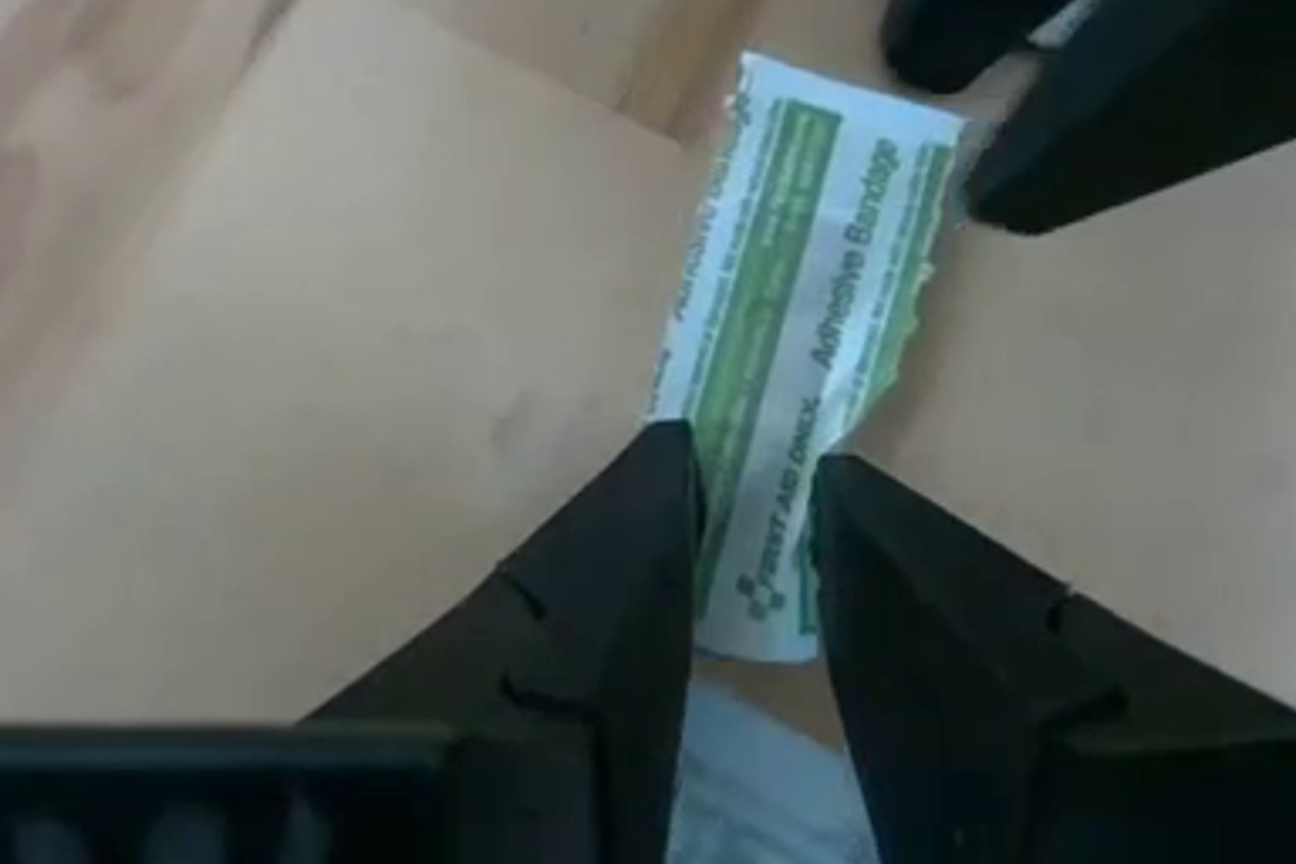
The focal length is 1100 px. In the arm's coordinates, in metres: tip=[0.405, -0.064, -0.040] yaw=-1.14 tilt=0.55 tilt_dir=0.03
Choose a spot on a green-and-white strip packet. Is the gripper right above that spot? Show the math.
Green-and-white strip packet: pixel (804, 332)
Where the gripper would land: (738, 496)
Error right in the image ~ 0.006 m
Error up in the image ~ 0.016 m
Image right, in the arm's axes = (cos(yaw), sin(yaw)) = (cos(-1.14), sin(-1.14)) = (0.418, -0.909)
Image up, in the arm's axes = (-sin(yaw), cos(yaw)) = (0.909, 0.418)
Move = error right * image right + error up * image up = 0.006 * (0.418, -0.909) + 0.016 * (0.909, 0.418) = (0.017, 0.001) m
Target = tip + move = (0.405, -0.064) + (0.017, 0.001) = (0.422, -0.063) m
Length of the move = sqrt(0.017**2 + 0.001**2) = 0.017 m
Lined up (within 0.02 m)? 0.017 < 0.02, so yes
